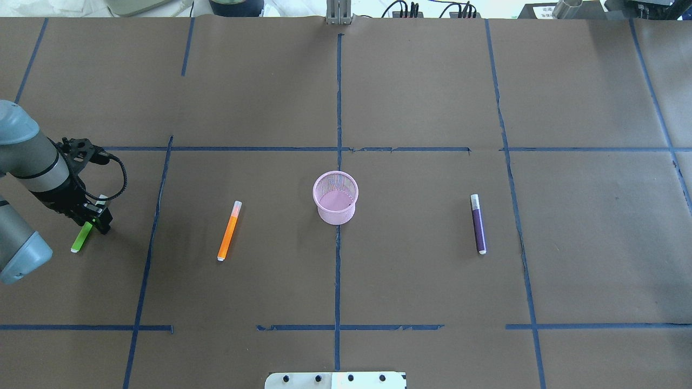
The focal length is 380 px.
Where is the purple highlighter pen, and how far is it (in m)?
(479, 229), 0.824 m
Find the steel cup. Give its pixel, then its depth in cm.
(562, 10), 108.0 cm
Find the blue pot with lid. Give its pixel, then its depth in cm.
(228, 8), 109.6 cm
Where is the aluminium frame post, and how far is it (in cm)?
(338, 12), 98.9 cm
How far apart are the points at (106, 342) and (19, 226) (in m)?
0.293
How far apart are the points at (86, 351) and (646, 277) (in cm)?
114.7
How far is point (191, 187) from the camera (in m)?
0.858
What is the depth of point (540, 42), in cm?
102.3
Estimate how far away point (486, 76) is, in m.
0.980
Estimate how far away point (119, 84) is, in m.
0.959
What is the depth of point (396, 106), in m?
0.940
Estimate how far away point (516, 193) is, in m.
0.862
